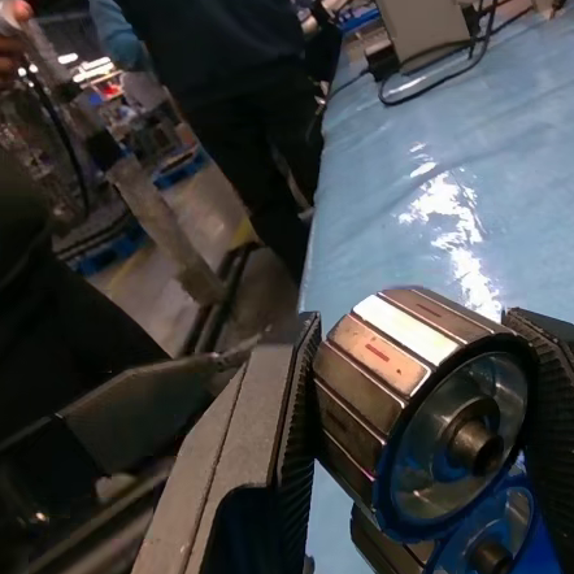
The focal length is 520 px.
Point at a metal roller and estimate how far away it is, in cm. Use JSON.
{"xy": [422, 379], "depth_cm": 7.1}
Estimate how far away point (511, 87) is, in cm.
56.6
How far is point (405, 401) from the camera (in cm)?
7.0
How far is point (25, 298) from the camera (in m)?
0.431
